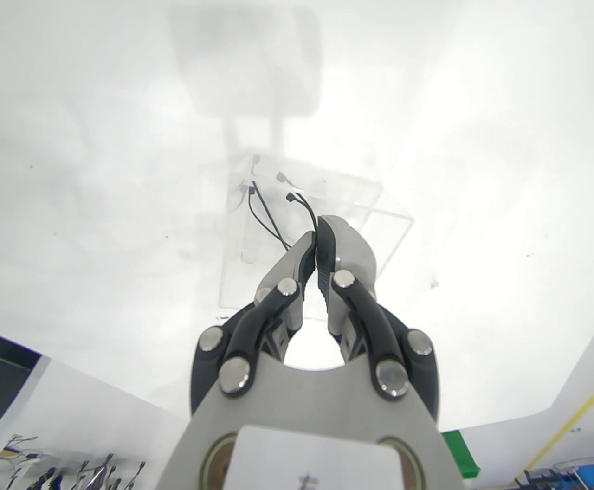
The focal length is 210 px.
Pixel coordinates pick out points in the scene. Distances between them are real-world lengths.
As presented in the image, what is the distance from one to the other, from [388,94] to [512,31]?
0.063 metres

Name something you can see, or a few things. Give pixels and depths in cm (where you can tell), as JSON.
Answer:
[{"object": "green block", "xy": [459, 454]}, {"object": "white table", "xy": [116, 185], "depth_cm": 13.0}, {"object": "thin black zip tie", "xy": [307, 208]}, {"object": "clear plastic box", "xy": [371, 218]}]

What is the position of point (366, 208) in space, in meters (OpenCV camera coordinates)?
(0.037, -0.015, 0.149)

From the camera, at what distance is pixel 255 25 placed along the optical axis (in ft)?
0.312

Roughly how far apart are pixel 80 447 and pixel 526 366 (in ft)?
12.742

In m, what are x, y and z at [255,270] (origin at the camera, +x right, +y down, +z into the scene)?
(-0.050, 0.035, 0.174)

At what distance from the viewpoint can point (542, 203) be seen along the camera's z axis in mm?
153

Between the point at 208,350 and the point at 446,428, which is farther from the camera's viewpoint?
the point at 446,428

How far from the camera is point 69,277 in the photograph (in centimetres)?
16.7

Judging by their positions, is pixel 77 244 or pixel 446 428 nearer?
pixel 77 244

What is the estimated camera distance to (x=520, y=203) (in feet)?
0.500

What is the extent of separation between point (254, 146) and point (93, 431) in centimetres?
343.3

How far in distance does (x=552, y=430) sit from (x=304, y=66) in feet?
14.413

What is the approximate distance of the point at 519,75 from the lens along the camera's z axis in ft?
0.364

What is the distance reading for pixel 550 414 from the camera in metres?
2.123

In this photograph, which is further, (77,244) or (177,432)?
(177,432)

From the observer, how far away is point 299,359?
0.255 metres

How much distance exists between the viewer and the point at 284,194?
0.140 metres
